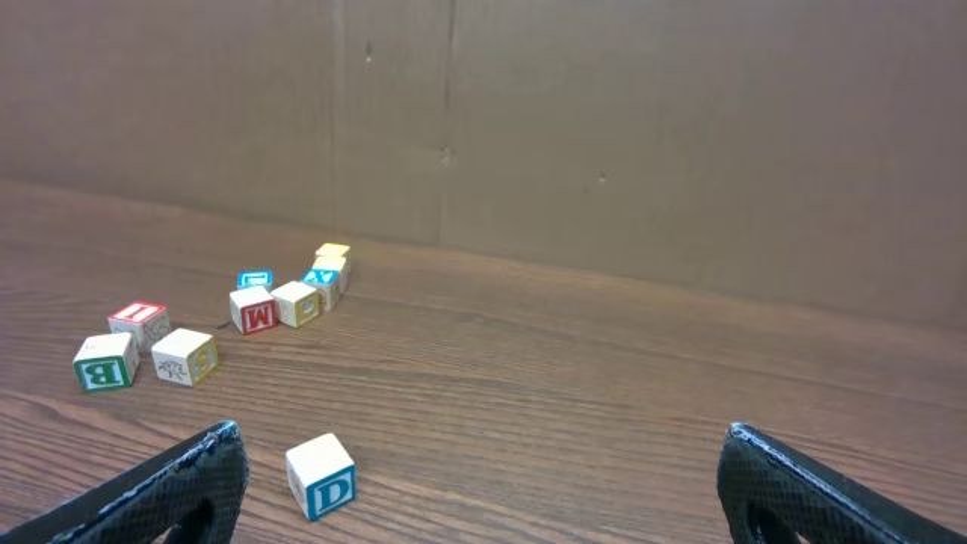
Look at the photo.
(1) If the image is split into two equal columns numbered 0 and 1 from the left, which holds the yellow-faced cube at [296, 296], column 0 or column 1?
Solution: Column 0
(2) If the camera pans right, does the red-and-white block at [250, 301] leave the frame earlier or later than whatever is at the centre right now?
Solution: Earlier
(3) If only the left half of the picture were kept, would the small cube at [321, 467] be cropped out?
Solution: No
(4) Which is safer from a crop that removes the bottom part of the photo, the yellow-faced cube at [296, 296] or the small cube at [321, 467]?
Solution: The yellow-faced cube
(5) Were both items moved onto the same ray from the camera without changing their distances, which would be the occluded one, the small cube at [321, 467] or the red-and-white block at [250, 301]?
Solution: The red-and-white block
